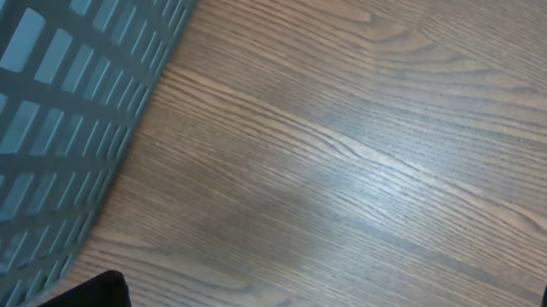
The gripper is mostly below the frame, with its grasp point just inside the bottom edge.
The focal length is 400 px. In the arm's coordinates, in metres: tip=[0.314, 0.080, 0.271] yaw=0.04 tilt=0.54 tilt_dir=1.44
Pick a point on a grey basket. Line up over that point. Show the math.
Grey basket: at (67, 6)
Where the gripper would land: (297, 213)
Error right in the image ≈ -0.112 m
Error up in the image ≈ 0.106 m
Image right, in the arm's axes = (cos(yaw), sin(yaw)) = (cos(0.04), sin(0.04)) = (0.999, 0.040)
Image up, in the arm's axes = (-sin(yaw), cos(yaw)) = (-0.040, 0.999)
Move = error right × image right + error up × image up = -0.112 × (0.999, 0.040) + 0.106 × (-0.040, 0.999) = (-0.116, 0.101) m
Goal = tip + move = (0.314, 0.080) + (-0.116, 0.101) = (0.198, 0.181) m
Distance to move = √((-0.116)² + 0.101²) = 0.154 m
Lined up to begin with (within 0.02 m)? 0.154 ≥ 0.02, so no
